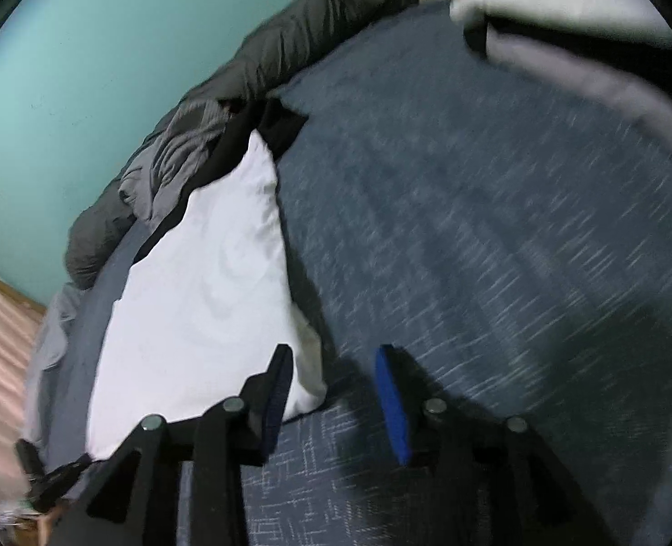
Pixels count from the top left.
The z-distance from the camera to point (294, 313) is 158 mm.
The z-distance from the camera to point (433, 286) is 127 mm.
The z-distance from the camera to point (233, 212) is 292 mm.
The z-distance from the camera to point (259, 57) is 594 mm.
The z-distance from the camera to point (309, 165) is 280 mm.
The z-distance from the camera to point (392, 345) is 113 mm.
